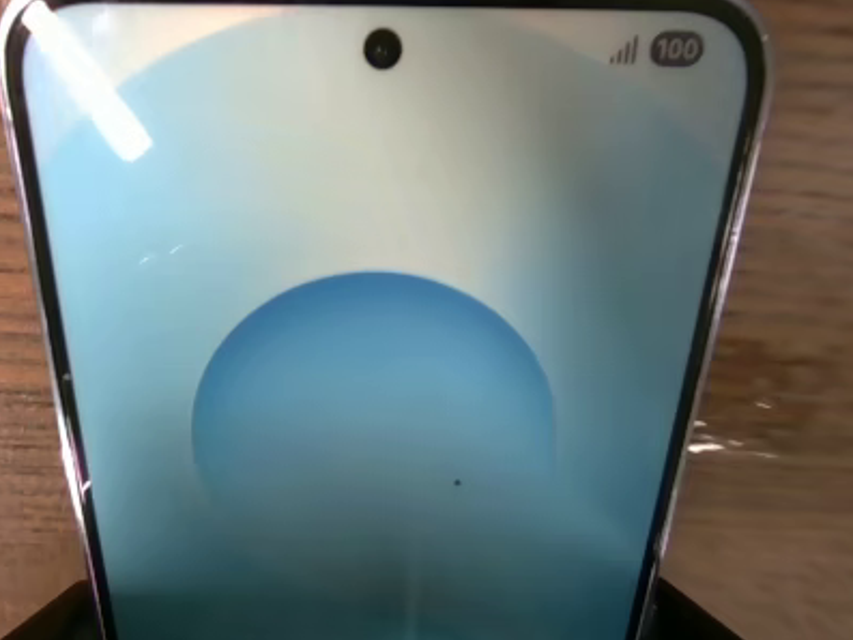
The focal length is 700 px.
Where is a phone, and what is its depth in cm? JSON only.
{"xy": [383, 190], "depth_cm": 7.0}
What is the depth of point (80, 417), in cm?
7.8
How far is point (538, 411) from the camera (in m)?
0.079
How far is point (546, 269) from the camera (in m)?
0.074
